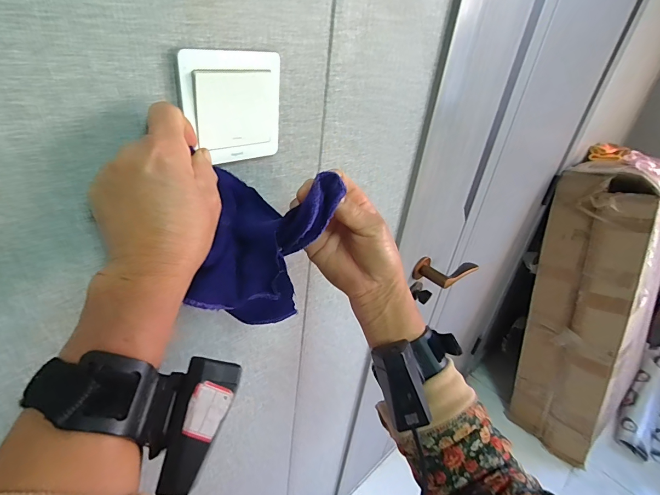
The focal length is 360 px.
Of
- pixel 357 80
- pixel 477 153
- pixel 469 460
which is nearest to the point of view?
pixel 469 460

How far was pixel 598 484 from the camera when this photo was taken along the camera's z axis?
145.3cm

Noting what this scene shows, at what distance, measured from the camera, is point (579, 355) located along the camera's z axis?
1.318 m

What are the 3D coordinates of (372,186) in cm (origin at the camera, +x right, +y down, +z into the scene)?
(5.7, -8.2, 48.3)

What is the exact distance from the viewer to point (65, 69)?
0.705 ft

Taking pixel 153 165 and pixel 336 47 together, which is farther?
pixel 336 47

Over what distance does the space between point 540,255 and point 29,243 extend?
1459mm

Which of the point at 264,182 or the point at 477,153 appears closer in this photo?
the point at 264,182

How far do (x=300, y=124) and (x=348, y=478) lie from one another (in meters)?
1.331

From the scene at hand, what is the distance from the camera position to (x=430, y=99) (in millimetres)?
477

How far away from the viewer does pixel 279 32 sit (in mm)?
295

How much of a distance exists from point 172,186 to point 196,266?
5.2cm

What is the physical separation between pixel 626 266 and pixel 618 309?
162 millimetres

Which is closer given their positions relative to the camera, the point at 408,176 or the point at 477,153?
the point at 408,176

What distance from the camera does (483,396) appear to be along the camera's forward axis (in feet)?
5.792

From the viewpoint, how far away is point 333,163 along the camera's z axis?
410mm

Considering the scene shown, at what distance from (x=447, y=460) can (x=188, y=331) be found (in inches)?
10.98

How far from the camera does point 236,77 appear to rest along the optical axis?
28.2cm

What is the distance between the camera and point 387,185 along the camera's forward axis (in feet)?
1.672

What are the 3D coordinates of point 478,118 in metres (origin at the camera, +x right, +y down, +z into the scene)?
(0.257, -0.224, 0.620)

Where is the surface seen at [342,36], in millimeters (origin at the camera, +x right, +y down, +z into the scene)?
(11, -200, 339)

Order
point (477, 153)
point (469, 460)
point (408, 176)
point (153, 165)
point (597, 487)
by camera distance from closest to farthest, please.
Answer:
point (153, 165), point (469, 460), point (408, 176), point (477, 153), point (597, 487)

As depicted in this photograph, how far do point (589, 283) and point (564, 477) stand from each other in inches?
33.49
